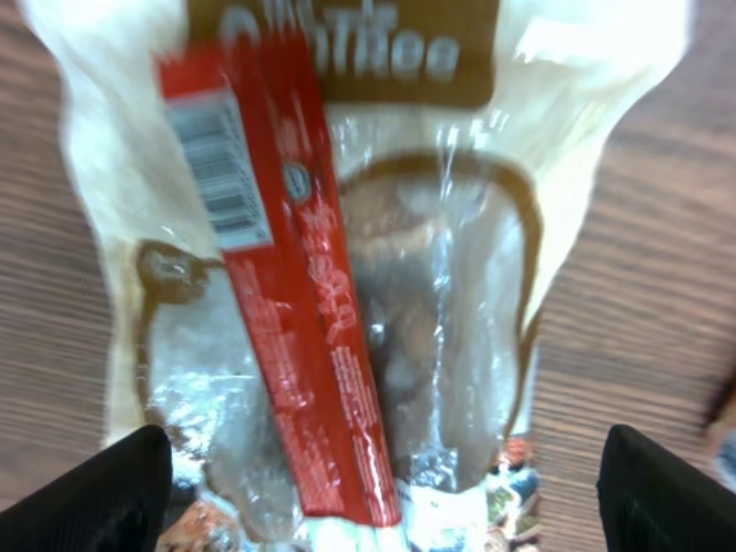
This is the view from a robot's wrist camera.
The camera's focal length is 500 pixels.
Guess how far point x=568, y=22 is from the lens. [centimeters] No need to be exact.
11

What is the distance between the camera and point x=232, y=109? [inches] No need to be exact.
4

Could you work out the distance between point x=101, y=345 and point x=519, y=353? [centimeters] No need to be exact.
13

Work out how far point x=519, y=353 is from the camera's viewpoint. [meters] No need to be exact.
0.14

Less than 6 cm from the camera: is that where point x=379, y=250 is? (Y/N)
N

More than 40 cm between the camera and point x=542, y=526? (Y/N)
N

